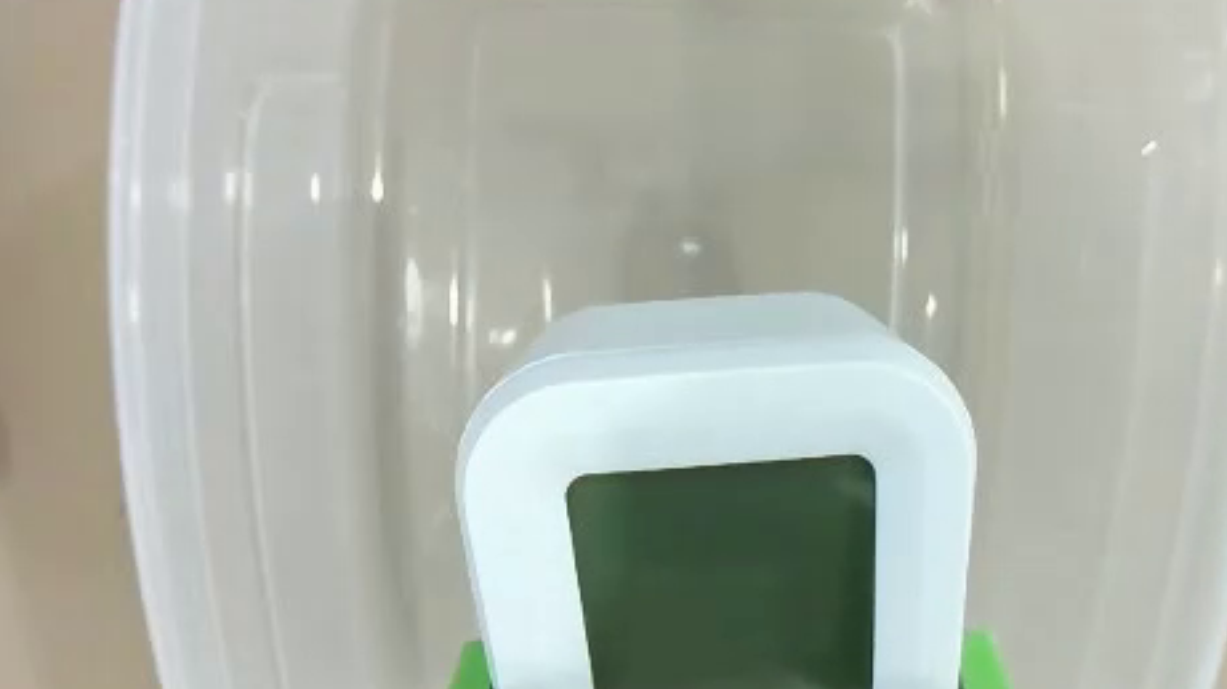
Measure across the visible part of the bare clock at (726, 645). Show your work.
Actual span ≈ 6.1 cm
Opposite edges: (485, 645), (956, 645)
Span in pixels = 956 − 485 = 471 px
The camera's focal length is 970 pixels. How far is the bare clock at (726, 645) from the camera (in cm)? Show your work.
Distance from the camera = focal length × actual span ÷ span in pixels = 970 × 6.1 ÷ 471 = 12.6 cm
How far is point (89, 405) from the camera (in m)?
0.24
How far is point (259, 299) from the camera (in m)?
0.24
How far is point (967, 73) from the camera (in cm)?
25.0
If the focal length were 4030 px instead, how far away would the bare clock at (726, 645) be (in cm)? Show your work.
Distance from the camera = focal length × actual span ÷ span in pixels = 4030 × 6.1 ÷ 471 = 52.2 cm
